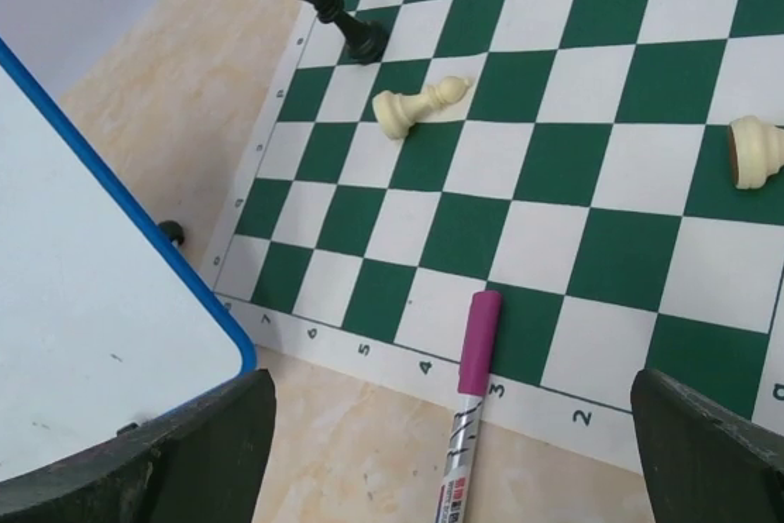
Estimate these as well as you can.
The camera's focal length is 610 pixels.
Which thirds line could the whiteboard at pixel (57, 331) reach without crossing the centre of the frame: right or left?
left

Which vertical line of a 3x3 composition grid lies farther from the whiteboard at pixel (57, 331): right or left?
right

